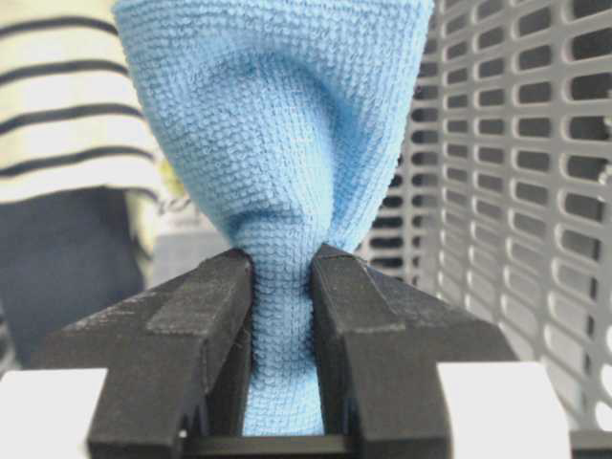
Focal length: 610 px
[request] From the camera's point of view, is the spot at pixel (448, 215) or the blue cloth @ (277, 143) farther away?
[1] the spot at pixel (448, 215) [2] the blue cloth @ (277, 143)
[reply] 1
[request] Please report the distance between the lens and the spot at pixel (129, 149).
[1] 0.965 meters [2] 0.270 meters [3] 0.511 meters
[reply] 2
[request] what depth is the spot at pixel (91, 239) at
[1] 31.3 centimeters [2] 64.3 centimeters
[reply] 1
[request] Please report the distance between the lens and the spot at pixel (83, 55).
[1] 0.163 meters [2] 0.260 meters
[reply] 2
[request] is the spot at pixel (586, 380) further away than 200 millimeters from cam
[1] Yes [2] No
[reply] 1
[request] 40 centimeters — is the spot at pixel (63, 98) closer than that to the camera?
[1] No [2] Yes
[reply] 2
